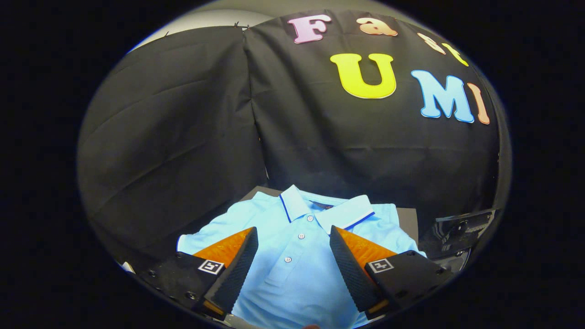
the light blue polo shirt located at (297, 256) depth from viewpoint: 16 cm
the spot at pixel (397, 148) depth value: 60 cm
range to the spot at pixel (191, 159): 53 cm
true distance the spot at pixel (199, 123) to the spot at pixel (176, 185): 33 cm
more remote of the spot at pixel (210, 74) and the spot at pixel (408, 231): The spot at pixel (210, 74)
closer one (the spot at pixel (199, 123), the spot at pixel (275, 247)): The spot at pixel (275, 247)
